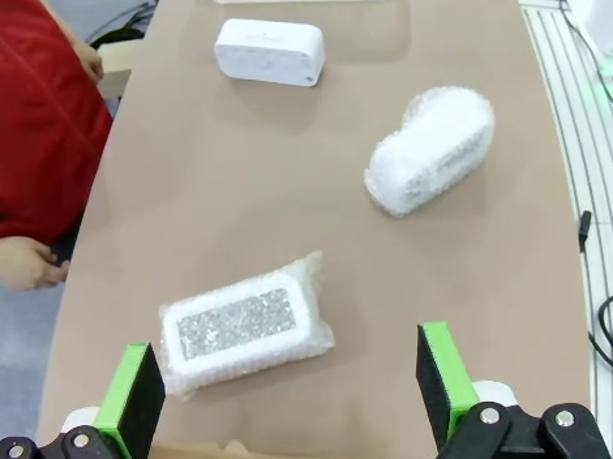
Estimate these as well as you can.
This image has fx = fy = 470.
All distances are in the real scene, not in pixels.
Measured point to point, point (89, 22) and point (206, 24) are 1.849 m apart.
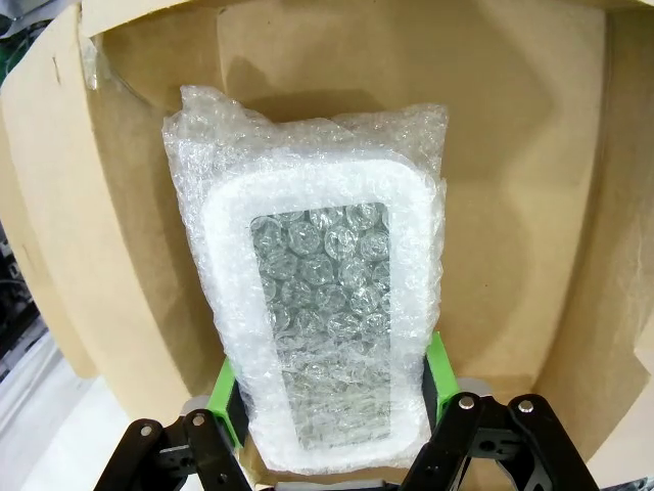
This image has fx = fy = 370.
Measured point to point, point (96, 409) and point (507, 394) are 1.349 m apart.
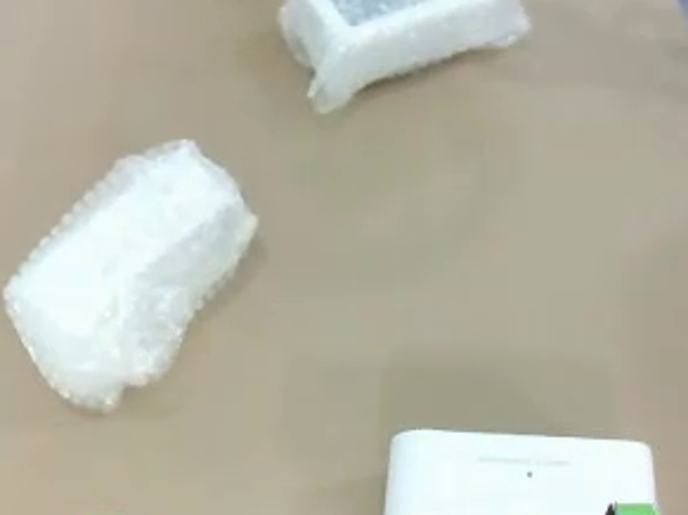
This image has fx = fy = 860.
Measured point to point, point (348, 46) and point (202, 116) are 0.119 m apart.
